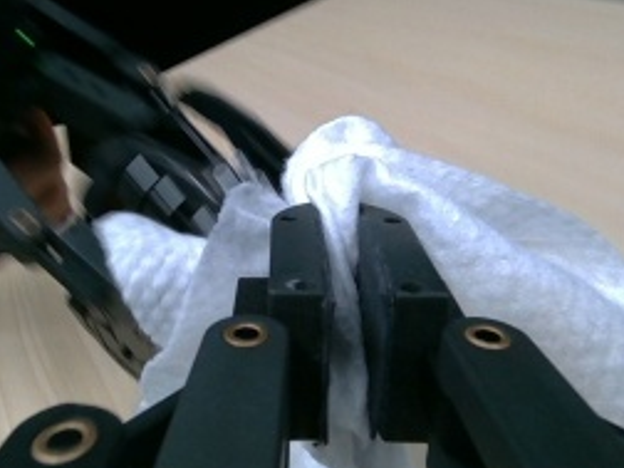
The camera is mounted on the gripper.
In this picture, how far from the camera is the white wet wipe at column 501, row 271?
The camera is 10.1cm from the white wet wipe at column 501, row 271.
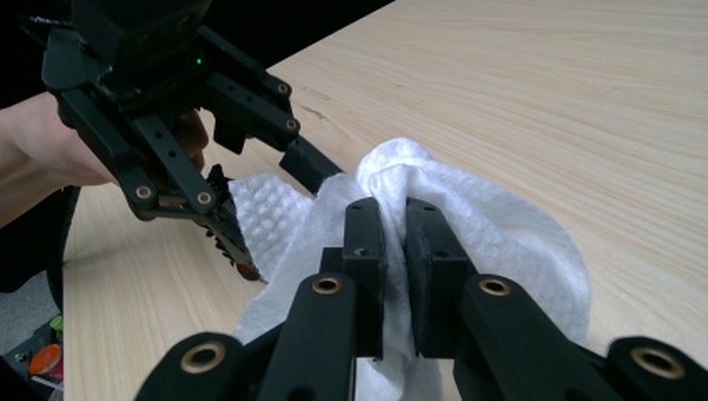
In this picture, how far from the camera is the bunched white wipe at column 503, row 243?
The camera is 10.0cm from the bunched white wipe at column 503, row 243.
